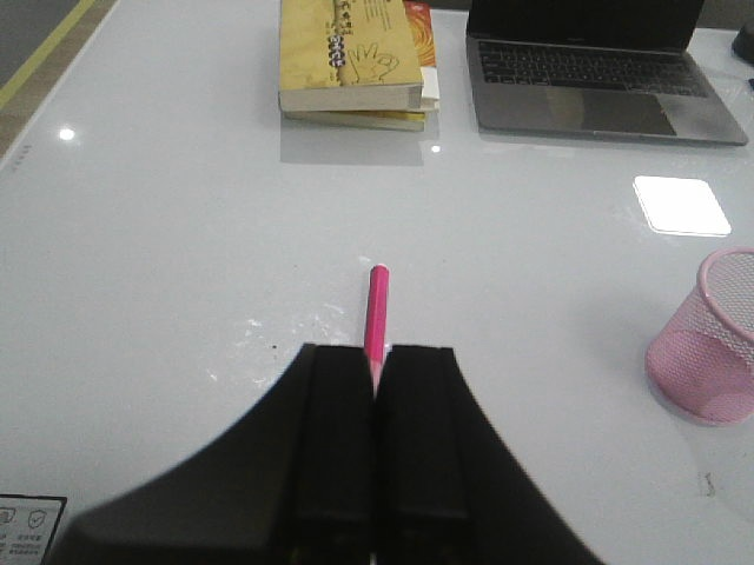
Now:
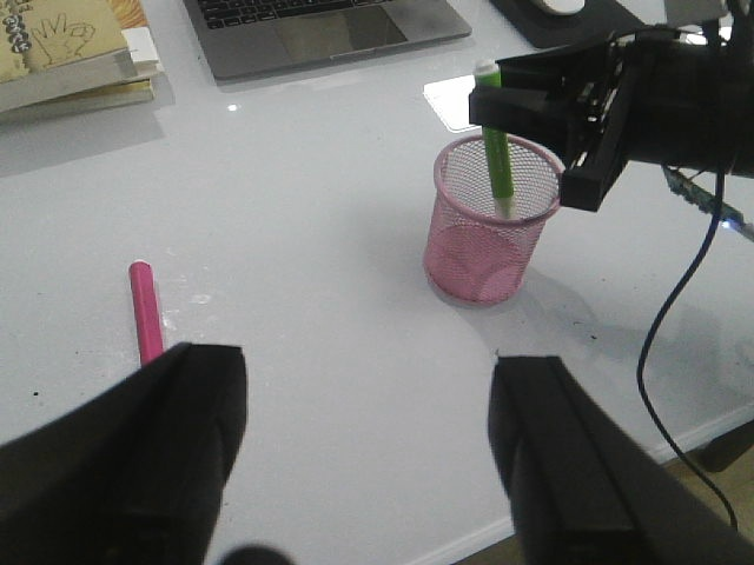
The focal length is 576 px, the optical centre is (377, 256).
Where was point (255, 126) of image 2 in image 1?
[504, 177]
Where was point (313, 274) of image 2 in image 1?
[529, 328]
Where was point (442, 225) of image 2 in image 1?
[683, 326]
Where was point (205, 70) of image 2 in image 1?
[471, 116]
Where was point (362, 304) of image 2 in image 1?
[571, 373]
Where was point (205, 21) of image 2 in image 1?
[483, 74]
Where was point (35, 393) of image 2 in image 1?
[274, 346]
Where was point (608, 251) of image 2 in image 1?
out of view
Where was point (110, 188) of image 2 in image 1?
[369, 196]
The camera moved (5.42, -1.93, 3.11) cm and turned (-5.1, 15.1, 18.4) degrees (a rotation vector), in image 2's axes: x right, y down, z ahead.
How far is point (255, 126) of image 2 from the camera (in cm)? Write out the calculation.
In image 1: (504, 177)
Lens distortion: small
Corrected for the turn = (504, 177) rotated by (5.1, -15.1, -18.4) degrees = (314, 114)
Disparity in x = 314 - 255 = 59 px
Pixels from centre = 314 - 377 = -63 px
Depth = (focal length * move right - pixels from centre * move ahead) / disparity = (576 * 5.42 - (-63) * 3.11) / 59 = (3121.92 - (-195.93)) / 59 = 3317.85 / 59 = 56.2 cm
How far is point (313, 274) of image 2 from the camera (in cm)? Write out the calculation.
In image 1: (529, 328)
Lens distortion: small
Corrected for the turn = (529, 328) rotated by (5.1, -15.1, -18.4) degrees = (382, 249)
Disparity in x = 382 - 313 = 69 px
Pixels from centre = 382 - 377 = 5 px
Depth = (focal length * move right - pixels from centre * move ahead) / disparity = (576 * 5.42 - 5 * 3.11) / 69 = (3121.92 - 15.55) / 69 = 3106.37 / 69 = 45.0 cm
